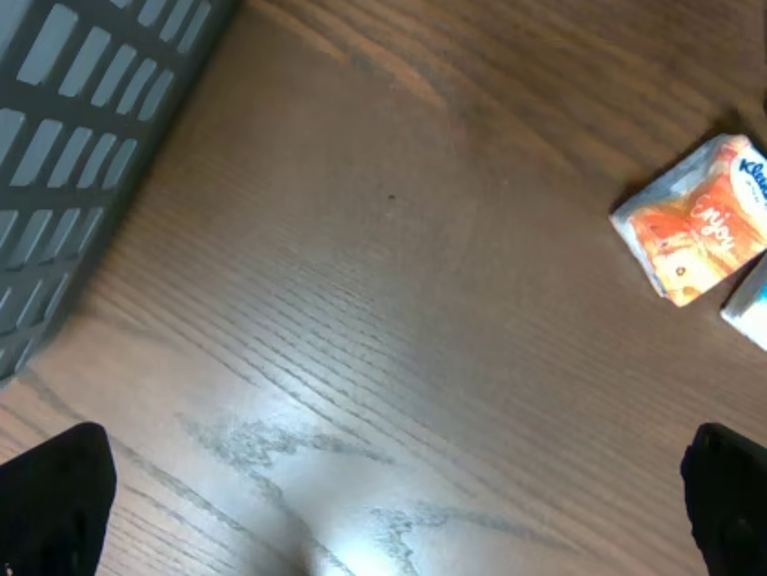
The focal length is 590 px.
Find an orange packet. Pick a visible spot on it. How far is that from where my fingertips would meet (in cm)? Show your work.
Where the fingertips would meet: pixel (386, 461), depth ≈ 9.5 cm
Orange packet: pixel (713, 212), depth ≈ 27.2 cm
Forward = object depth − fingertip depth = 27.2 − 9.5 = 17.7 cm
Right of the fingertips ≈ 14.9 cm
Down from the fingertips ≈ -5.2 cm
Straight-line distance = √(forward² + right² + down²) = √(17.7² + 14.9² + (-5.2)²) = 23.7 cm
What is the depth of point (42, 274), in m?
0.259
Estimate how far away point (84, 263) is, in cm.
30.1
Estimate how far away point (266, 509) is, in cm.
32.4
